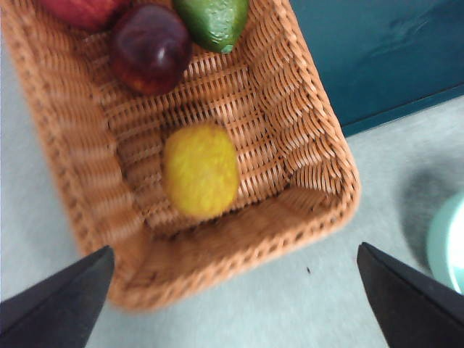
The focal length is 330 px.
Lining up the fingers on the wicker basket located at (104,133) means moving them 4.3 inches to the left and 0.3 inches up.
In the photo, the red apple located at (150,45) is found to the left of the gripper.
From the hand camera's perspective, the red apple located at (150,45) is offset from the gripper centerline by 2.9 inches up.
